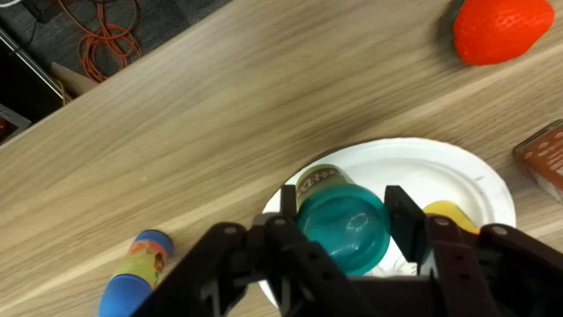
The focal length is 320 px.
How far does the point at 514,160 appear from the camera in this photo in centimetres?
25.7

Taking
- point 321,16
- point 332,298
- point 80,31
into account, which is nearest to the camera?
point 332,298

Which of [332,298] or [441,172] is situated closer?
[332,298]

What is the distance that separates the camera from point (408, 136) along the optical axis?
0.246 meters

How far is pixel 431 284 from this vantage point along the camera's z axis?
9.4 centimetres

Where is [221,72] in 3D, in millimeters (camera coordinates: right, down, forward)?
(-43, -61, 223)

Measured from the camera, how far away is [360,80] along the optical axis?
226mm

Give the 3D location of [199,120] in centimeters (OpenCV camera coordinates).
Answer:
(-6.2, -2.9, 23.9)

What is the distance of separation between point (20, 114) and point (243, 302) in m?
1.345

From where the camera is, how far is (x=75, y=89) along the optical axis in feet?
4.304

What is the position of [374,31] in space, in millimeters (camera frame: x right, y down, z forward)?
(59, -85, 211)

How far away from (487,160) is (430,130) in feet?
0.186

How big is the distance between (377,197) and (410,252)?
30 mm

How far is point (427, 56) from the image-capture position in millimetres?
219

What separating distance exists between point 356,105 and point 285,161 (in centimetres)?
6.8

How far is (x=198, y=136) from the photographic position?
245mm

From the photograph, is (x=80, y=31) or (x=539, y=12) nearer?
(x=539, y=12)

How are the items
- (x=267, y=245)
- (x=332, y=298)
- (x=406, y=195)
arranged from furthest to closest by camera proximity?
(x=406, y=195)
(x=267, y=245)
(x=332, y=298)

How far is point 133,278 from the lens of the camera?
0.237 meters

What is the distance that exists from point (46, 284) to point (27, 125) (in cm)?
115.1

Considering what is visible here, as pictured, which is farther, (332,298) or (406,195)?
(406,195)

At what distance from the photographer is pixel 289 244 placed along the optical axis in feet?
0.349

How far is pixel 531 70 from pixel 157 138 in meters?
0.273
